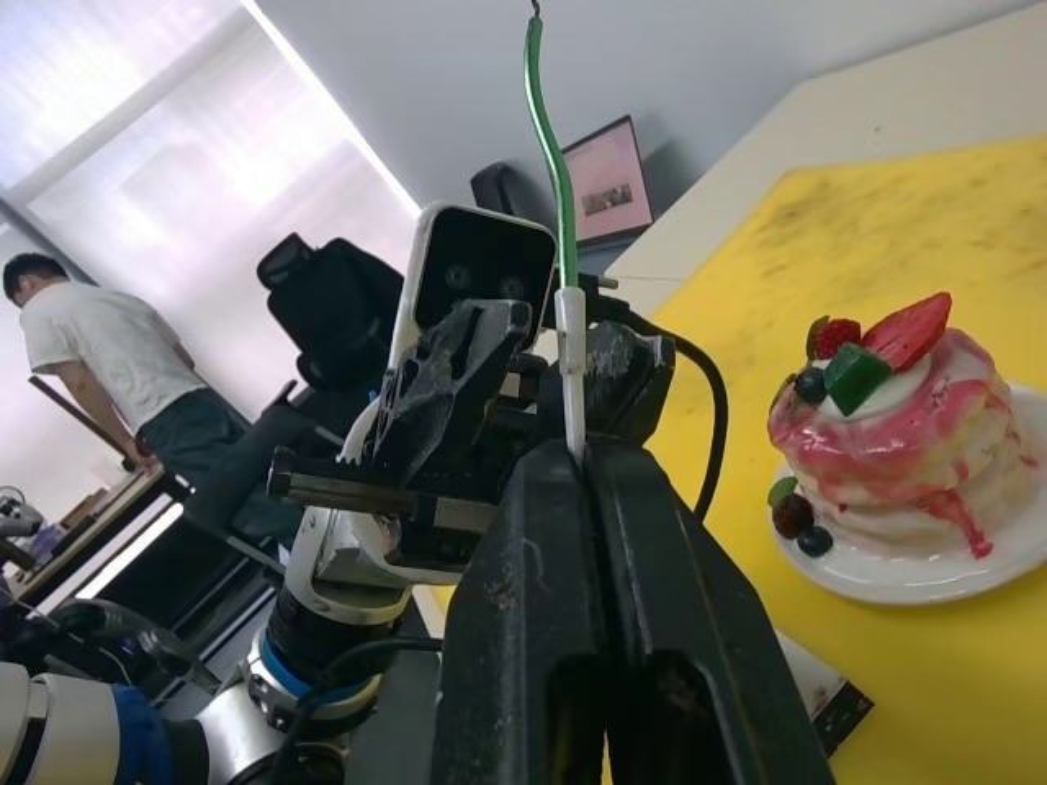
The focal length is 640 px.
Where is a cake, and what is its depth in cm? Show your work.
Pixel: (895, 429)
Endpoints: (903, 309), (903, 555)
Size in the image = 555 - 309 = 246 px
Physical size: about 9.5 cm
Distance from the camera = focal length * physical size / size in the image = 640 * 9.5 / 246 = 24.7 cm
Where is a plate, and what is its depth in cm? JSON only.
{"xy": [848, 571], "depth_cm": 26.1}
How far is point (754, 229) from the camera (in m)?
0.595
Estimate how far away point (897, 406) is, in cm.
22.8
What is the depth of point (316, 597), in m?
0.289
